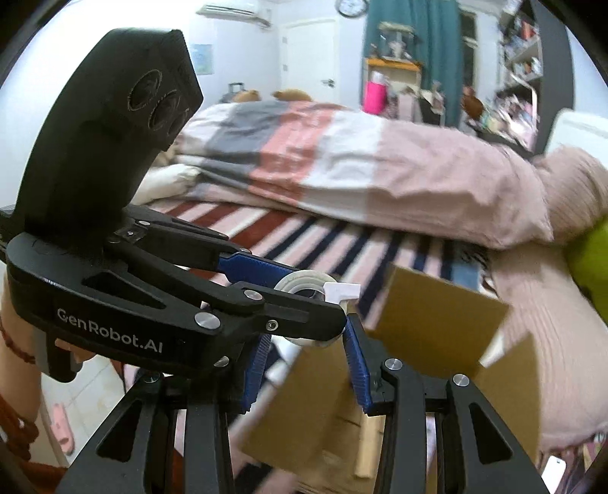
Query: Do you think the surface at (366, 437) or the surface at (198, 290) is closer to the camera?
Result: the surface at (198, 290)
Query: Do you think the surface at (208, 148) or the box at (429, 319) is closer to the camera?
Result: the box at (429, 319)
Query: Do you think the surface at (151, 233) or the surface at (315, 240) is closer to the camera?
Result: the surface at (151, 233)
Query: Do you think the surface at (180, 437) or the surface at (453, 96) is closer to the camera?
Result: the surface at (180, 437)
